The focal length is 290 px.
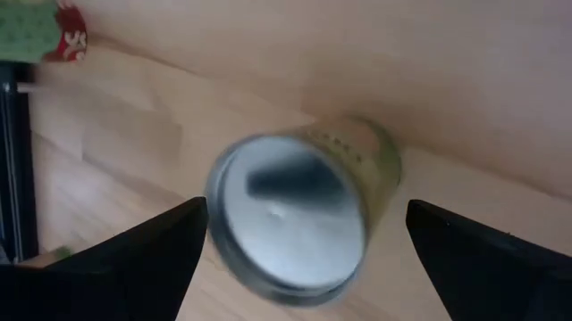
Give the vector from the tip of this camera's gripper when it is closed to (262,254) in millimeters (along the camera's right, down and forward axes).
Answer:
(-21, 19, 11)

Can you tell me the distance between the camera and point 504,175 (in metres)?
0.15

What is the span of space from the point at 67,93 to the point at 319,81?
317mm

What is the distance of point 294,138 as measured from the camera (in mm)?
106

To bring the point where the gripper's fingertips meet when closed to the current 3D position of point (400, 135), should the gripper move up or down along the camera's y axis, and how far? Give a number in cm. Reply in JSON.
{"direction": "up", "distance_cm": 3.6}

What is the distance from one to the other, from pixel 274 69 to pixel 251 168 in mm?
115

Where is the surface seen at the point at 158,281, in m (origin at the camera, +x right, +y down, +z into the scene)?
(-0.032, 0.029, 0.071)

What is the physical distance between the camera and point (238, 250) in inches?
4.90

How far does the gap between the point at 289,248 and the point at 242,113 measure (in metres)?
0.14

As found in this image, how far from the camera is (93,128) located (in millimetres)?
326

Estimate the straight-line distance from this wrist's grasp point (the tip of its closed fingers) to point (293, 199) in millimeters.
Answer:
10

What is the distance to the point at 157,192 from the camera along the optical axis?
0.29m

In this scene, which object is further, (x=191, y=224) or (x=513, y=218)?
(x=513, y=218)

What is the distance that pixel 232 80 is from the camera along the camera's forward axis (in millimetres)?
223

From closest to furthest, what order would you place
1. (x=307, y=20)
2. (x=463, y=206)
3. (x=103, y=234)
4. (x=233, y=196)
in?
(x=233, y=196), (x=463, y=206), (x=307, y=20), (x=103, y=234)

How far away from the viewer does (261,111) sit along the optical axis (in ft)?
0.71

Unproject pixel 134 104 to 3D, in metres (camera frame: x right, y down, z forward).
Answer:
(-0.151, -0.058, 0.283)

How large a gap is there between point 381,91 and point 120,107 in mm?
258

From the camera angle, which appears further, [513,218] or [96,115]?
[96,115]

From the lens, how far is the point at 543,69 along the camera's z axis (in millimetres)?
138

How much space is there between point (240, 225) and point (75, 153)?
339 millimetres

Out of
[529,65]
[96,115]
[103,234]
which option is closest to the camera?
[529,65]

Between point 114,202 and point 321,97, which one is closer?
point 321,97

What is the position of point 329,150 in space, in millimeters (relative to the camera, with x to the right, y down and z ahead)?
(15, -5, 106)

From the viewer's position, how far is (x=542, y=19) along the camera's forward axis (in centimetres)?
13.5

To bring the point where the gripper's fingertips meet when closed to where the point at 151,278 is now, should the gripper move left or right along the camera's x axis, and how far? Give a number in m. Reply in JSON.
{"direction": "left", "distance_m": 0.043}

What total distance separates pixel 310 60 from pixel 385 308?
0.18 meters
